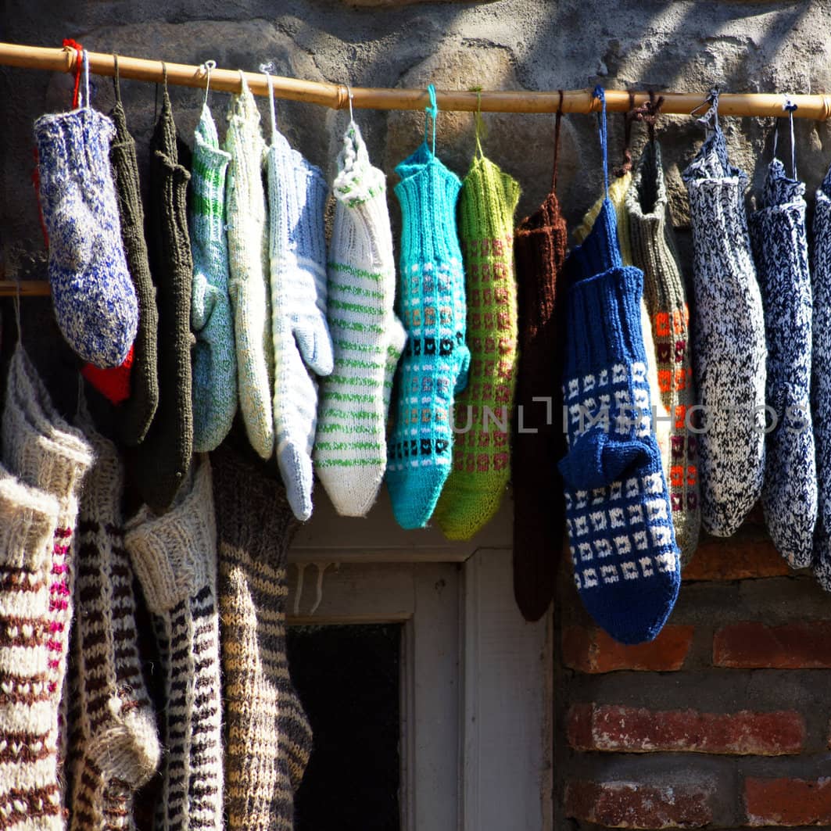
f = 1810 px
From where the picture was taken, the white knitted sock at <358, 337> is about 5 feet away.
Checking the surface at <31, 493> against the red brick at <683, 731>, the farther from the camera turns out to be the red brick at <683, 731>.
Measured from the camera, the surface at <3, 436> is 5 feet away.
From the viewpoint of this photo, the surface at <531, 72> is 5 feet away.
